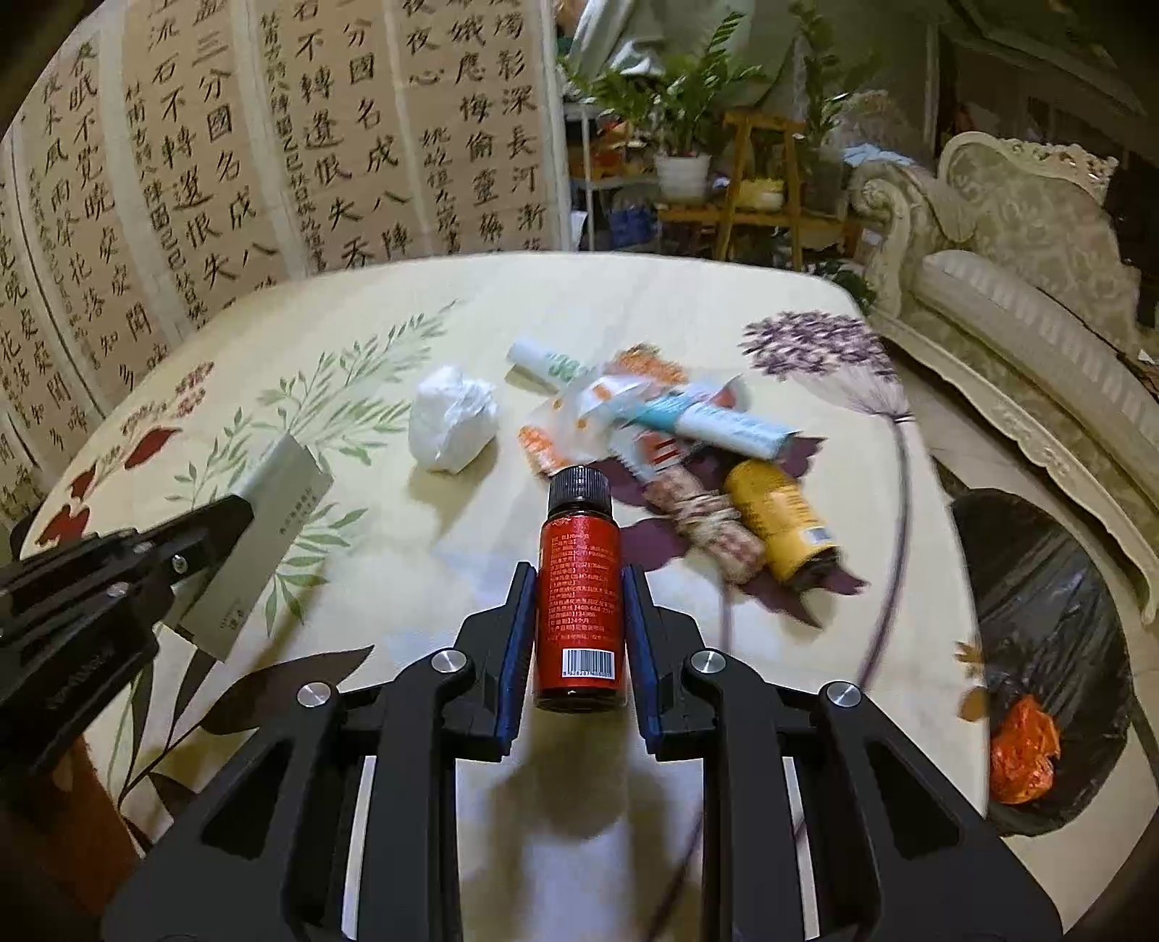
Query: How much is the distance from the white crumpled wad at column 453, row 417 to the bundled roll at column 714, row 530?
[a] 7.3 centimetres
[b] 18.4 centimetres
[c] 4.6 centimetres
[d] 11.6 centimetres
Result: d
Query: Of the small red bottle at column 580, row 602 and the yellow bottle at column 779, row 519, which is a longer way from the camera?
[a] the small red bottle
[b] the yellow bottle
Result: b
Query: For my lab report, what is the width of the white crumpled wad at column 453, row 417?
[a] 7.7 centimetres
[b] 14.2 centimetres
[c] 2.2 centimetres
[d] 4.1 centimetres
Result: d
Query: What is the depth value of the white crumpled wad at column 453, row 417?
[a] 9.9 centimetres
[b] 5.2 centimetres
[c] 18.6 centimetres
[d] 2.8 centimetres
Result: c
